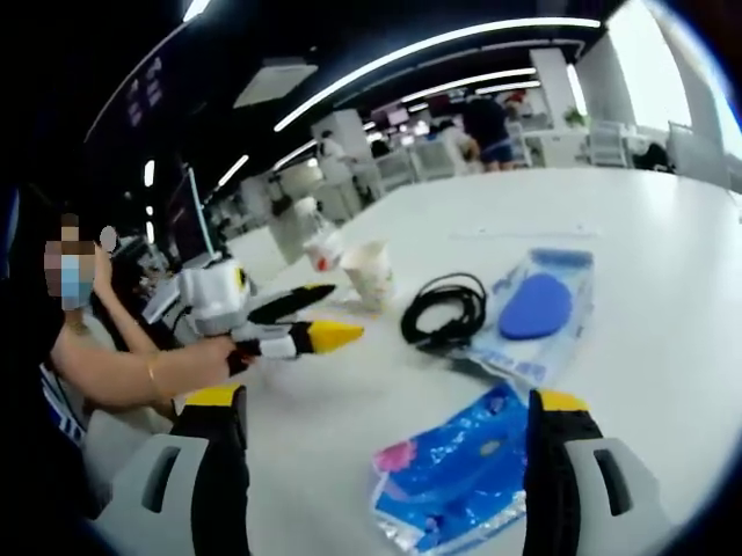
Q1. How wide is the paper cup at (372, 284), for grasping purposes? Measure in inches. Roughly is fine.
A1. 2

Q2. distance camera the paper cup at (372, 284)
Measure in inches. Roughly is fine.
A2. 13

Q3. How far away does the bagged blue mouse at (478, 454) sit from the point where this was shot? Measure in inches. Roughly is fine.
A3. 5

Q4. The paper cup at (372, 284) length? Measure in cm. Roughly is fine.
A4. 10

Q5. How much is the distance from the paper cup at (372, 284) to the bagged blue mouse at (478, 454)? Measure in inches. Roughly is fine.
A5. 9

